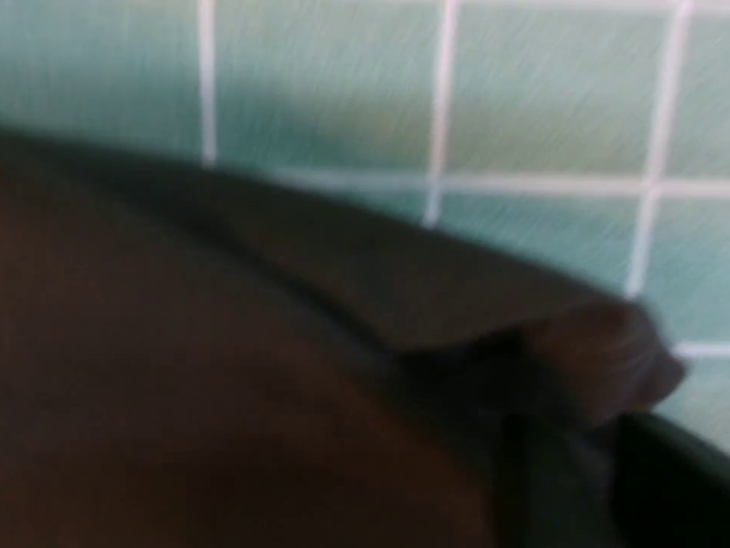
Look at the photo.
the spot at pixel x=709, y=367 range from camera:
6.8 inches
the spot at pixel x=119, y=386 → the spot at pixel x=62, y=269 length:
1.1 inches
the spot at pixel x=326, y=186 camera depth:
5.9 inches
camera-to-spot at pixel x=62, y=269 distance:
5.6 inches
the spot at pixel x=464, y=326 depth value:
6.0 inches
distance camera to the spot at pixel x=321, y=80:
5.7 inches
the spot at pixel x=254, y=151 range from camera:
5.8 inches
